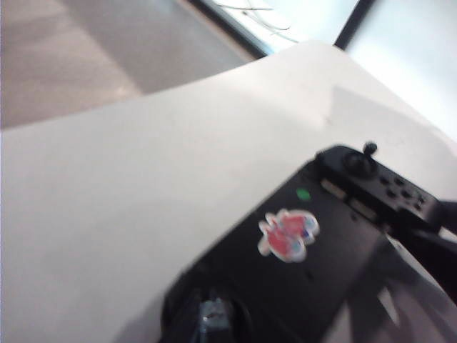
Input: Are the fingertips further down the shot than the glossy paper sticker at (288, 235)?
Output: yes
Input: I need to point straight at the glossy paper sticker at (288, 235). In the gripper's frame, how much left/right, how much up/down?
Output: right by 0.045 m, then down by 0.066 m
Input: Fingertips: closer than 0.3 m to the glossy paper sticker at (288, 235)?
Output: yes
